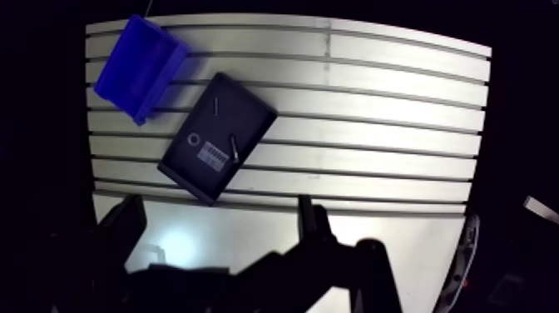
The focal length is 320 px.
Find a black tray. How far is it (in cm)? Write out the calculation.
Location: (196, 163)
Edge pixels: (182, 187), (249, 91)
Size in the image = √((249 − 182)² + (187 − 91)²) = 117 px
Actual size ≈ 20.9 cm
Distance = focal length × actual size ÷ size in the image = 320 × 20.9 ÷ 117 = 57.2 cm
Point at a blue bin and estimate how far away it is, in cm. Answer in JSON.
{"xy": [148, 54], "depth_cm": 52.3}
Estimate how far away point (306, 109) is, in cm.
54.4
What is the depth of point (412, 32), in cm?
49.3
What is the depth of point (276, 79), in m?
0.53
